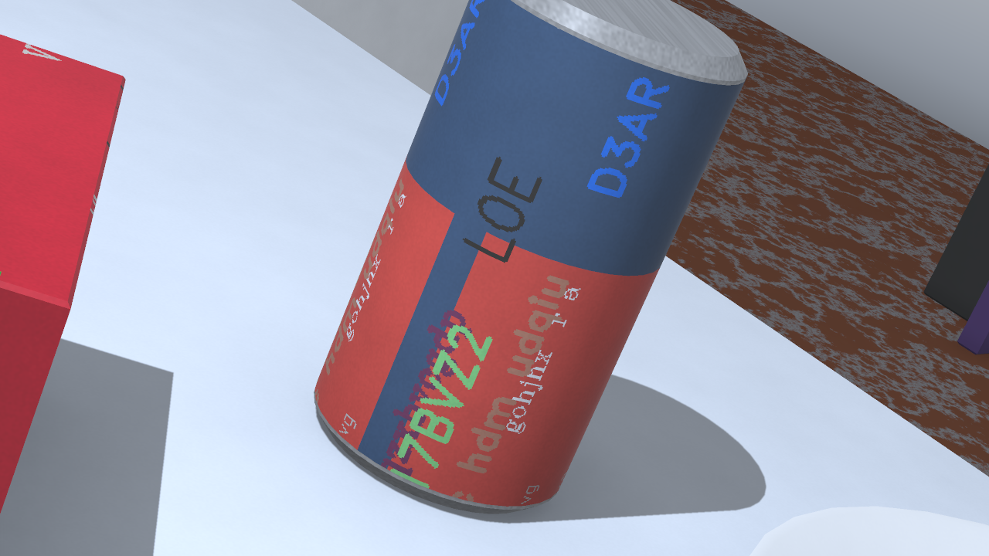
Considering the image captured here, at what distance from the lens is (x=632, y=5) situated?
17.68 inches

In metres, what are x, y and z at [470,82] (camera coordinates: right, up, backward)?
(-0.005, 0.044, -0.436)

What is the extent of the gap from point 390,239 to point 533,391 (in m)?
0.049

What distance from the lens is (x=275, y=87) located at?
0.713 meters

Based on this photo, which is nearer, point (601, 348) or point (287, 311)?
point (601, 348)

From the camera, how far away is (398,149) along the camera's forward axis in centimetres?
70.2

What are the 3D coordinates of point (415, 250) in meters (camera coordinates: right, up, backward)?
(-0.018, 0.006, -0.447)

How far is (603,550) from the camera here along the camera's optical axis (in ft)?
1.553

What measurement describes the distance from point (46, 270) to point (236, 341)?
0.191 m

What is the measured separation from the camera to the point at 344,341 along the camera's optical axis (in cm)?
46.7

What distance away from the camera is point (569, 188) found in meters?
0.430

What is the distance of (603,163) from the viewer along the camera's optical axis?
428 mm

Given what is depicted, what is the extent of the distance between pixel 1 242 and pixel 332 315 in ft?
0.756

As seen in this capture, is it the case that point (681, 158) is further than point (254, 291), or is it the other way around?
point (254, 291)

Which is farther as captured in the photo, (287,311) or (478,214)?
(287,311)

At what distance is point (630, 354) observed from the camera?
23.78 inches

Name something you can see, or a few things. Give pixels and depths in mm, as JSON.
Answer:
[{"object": "can", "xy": [523, 243], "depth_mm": 435}]

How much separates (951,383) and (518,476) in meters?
2.799
